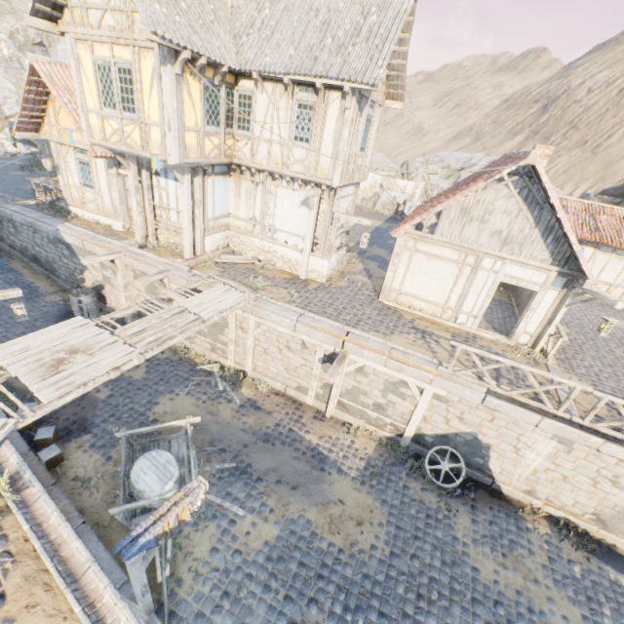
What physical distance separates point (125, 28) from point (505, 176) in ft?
38.6

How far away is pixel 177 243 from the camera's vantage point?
14.2m

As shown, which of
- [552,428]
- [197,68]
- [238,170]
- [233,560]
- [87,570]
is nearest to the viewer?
[87,570]

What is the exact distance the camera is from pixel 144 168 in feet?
41.8

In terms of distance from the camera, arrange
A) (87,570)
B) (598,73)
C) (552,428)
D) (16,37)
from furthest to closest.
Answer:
1. (598,73)
2. (16,37)
3. (552,428)
4. (87,570)

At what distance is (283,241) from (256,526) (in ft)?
34.1

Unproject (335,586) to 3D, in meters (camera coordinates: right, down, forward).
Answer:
(0.55, 6.36, 7.23)

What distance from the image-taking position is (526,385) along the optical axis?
9.52 m

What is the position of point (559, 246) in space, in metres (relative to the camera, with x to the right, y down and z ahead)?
(7.58, -2.02, 9.56)

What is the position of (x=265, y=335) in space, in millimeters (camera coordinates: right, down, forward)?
(-1702, 878, 11469)

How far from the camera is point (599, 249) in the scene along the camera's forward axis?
16.5 metres

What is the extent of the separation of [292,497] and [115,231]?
555 inches

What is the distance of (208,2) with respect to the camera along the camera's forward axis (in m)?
10.3

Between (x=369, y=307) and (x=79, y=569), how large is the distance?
1037cm

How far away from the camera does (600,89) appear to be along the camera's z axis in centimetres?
5072

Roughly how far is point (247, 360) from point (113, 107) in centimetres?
961

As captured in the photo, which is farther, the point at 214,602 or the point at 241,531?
the point at 241,531

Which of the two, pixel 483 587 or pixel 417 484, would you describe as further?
pixel 417 484

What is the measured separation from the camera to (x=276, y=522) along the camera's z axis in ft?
26.9

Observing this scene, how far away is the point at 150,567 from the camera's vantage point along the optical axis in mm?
6992

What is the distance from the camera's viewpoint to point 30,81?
40.3 ft

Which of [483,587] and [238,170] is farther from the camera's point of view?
[238,170]

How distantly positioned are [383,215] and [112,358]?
82.8ft
